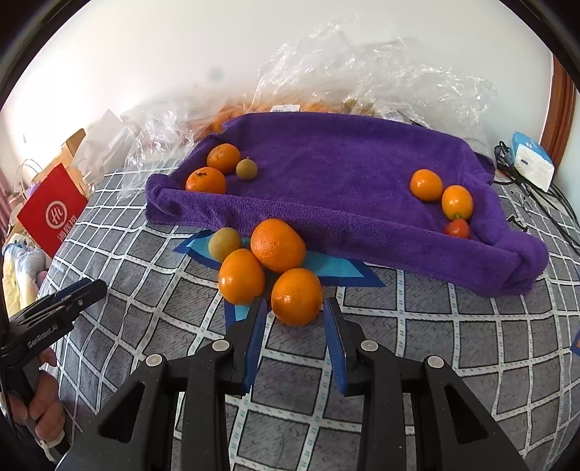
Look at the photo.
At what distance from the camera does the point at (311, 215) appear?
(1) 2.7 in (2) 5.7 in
2
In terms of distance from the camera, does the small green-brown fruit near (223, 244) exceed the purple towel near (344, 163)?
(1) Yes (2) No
2
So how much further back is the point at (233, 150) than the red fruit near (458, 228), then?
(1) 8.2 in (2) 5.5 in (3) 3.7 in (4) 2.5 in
3
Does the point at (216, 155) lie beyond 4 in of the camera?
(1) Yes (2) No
1
